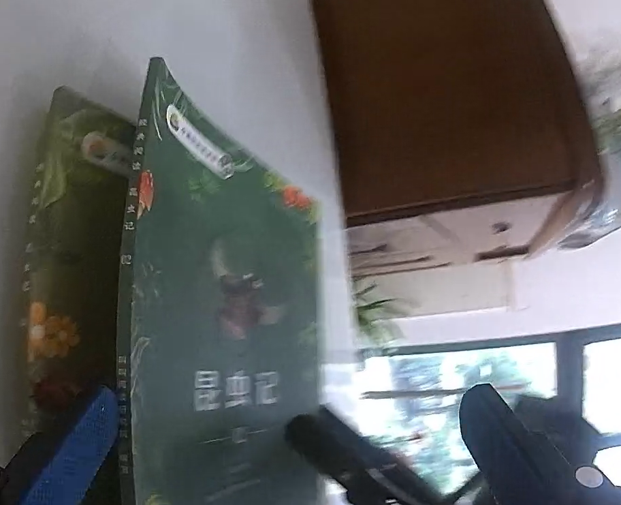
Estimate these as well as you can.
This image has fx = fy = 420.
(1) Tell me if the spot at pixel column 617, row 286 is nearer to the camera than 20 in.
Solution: no
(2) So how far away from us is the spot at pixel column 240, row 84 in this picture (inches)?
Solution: It's 9.7 in away.
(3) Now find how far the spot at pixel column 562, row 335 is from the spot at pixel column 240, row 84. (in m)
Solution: About 1.643 m, straight-line.
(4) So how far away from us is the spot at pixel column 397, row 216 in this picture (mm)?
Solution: Roughly 388 mm from the viewpoint.
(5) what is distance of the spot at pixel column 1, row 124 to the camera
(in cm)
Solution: Roughly 10.6 cm from the viewpoint.
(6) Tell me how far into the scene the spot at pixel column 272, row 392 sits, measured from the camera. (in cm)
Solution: Close to 19.2 cm.
